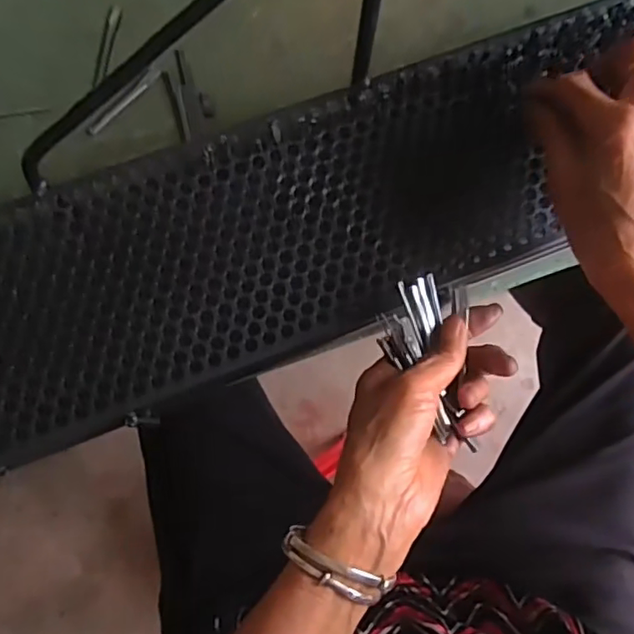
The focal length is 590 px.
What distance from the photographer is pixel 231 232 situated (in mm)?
382

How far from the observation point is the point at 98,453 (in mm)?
949

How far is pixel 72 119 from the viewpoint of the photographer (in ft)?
1.11

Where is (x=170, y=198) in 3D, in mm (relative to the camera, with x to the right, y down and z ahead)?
(-88, -70, 386)

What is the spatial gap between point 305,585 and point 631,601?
1.033ft

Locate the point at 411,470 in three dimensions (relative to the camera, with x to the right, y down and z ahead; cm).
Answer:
(4.9, 7.9, 29.0)

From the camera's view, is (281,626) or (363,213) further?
(363,213)

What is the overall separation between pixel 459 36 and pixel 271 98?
151 millimetres

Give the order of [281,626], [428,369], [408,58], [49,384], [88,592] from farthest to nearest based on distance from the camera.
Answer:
[88,592] → [408,58] → [49,384] → [428,369] → [281,626]

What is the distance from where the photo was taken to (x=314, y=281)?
1.238ft

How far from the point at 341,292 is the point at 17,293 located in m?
0.19

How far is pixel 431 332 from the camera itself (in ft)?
1.13

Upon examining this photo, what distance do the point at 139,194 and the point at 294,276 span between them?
4.18 inches

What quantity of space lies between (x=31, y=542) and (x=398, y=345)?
2.798 feet

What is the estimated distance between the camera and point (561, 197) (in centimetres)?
33.0

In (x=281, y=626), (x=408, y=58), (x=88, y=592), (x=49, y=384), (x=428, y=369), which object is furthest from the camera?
(x=88, y=592)

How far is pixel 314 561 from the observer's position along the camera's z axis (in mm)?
277

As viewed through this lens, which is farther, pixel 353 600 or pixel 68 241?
pixel 68 241

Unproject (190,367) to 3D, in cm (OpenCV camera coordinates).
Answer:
(-7.5, 3.3, 36.4)

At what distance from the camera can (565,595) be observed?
41.6 cm

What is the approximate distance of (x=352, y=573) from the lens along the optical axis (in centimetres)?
27.6

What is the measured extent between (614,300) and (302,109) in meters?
0.23

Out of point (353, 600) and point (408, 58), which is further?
point (408, 58)
